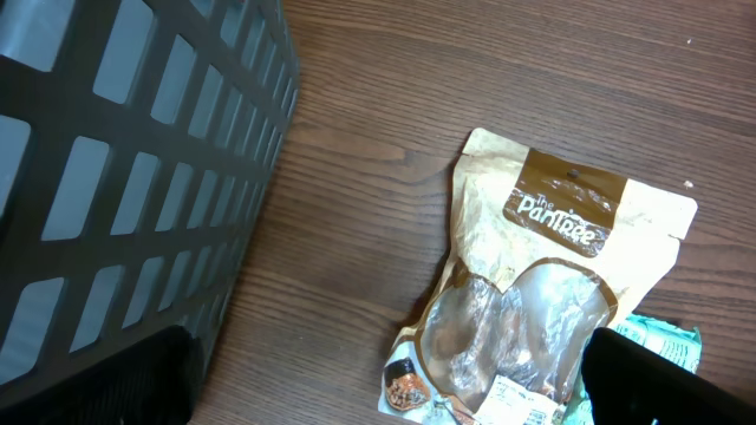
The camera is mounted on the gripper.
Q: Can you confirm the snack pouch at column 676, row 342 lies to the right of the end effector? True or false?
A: True
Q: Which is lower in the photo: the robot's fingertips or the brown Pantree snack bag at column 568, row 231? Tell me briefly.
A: In the photo, the robot's fingertips appear lower than the brown Pantree snack bag at column 568, row 231.
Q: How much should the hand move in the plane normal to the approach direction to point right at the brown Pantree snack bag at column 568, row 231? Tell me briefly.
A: Move 0.130 m right and 0.054 m down.
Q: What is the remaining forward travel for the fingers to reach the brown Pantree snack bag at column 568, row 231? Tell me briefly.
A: Roughly 0.159 m ahead of the tips.
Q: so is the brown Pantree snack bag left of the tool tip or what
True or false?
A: False
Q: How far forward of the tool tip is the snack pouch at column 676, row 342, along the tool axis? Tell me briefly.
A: That'd be 0.126 m.
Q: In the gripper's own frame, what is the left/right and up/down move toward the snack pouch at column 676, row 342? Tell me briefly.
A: Move 0.206 m right and 0.124 m down.
